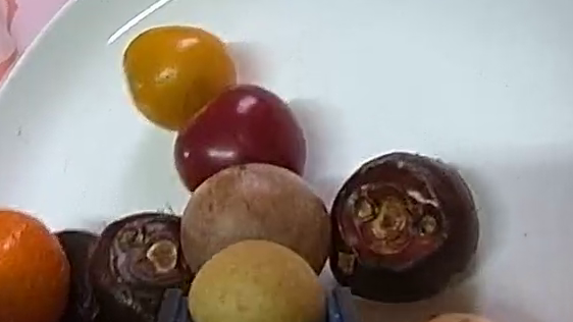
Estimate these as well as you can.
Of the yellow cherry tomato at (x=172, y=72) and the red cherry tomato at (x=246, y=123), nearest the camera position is the red cherry tomato.
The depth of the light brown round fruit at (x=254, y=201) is 6.2 inches.
